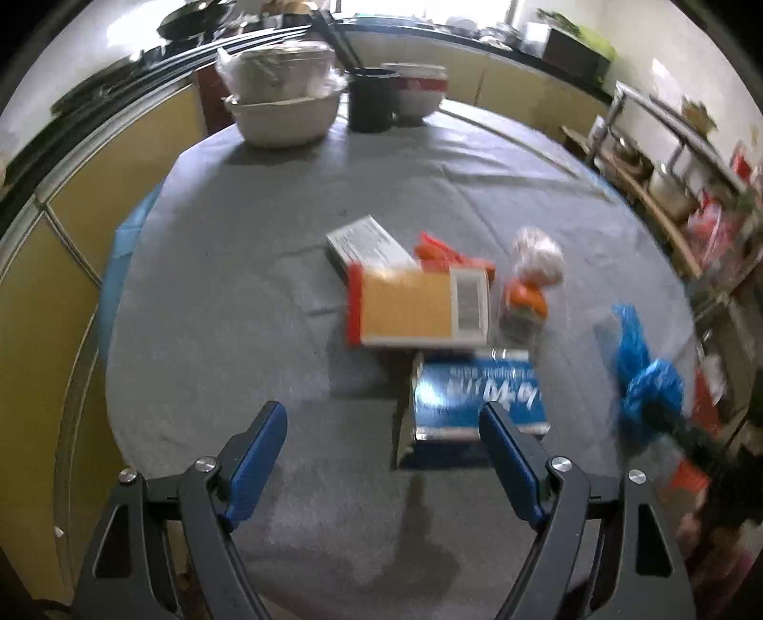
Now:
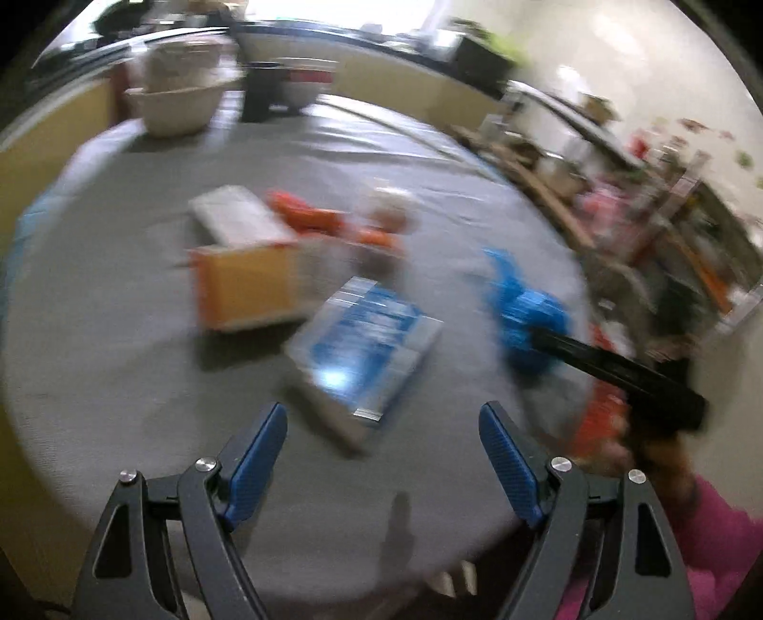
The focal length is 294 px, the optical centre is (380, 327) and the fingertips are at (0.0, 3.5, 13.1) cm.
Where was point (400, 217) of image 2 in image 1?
[553, 277]
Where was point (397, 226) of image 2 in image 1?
[549, 286]
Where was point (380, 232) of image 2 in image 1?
[533, 291]
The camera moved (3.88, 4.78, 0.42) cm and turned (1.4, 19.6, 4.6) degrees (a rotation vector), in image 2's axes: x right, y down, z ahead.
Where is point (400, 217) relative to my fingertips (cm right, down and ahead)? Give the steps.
Match in image 1: (553, 277)
Lens distortion: large, but it mostly cancels out here
Corrected for the turn = (553, 277) rotated by (-1.4, -19.6, -4.6) degrees = (433, 282)
Shift in y = 282 - 217 = 65 px
Pixels from centre = 282 - 327 = -45 px
Depth = (focal length * move down - pixels from centre * move ahead) / shift = (294 * 4.78 - (-45) * 0.42) / 65 = (1405.32 - (-18.9)) / 65 = 1424.22 / 65 = 21.9 cm
Right of the camera ≈ 1.5 cm
Down from the camera ≈ -8.7 cm
From the fingertips = (right, down, depth) - fingertips = (1.5, -8.7, 21.9) - (0.0, 3.5, 13.1) = (1.5, -12.2, 8.8) cm
If I closed now, would that point be between the fingertips? no
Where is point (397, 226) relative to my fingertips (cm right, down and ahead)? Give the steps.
Match in image 1: (549, 286)
Lens distortion: large, but it mostly cancels out here
Corrected for the turn = (549, 286) rotated by (-1.4, -19.6, -4.6) degrees = (430, 290)
Shift in y = 290 - 226 = 64 px
Pixels from centre = 290 - 327 = -37 px
Depth = (focal length * move down - pixels from centre * move ahead) / shift = (294 * 4.78 - (-37) * 0.42) / 64 = (1405.32 - (-15.54)) / 64 = 1420.86 / 64 = 22.2 cm
Right of the camera ≈ 1.3 cm
Down from the camera ≈ -8.0 cm
From the fingertips = (right, down, depth) - fingertips = (1.3, -8.0, 22.2) - (0.0, 3.5, 13.1) = (1.3, -11.5, 9.1) cm
If I closed now, would that point be between the fingertips? no
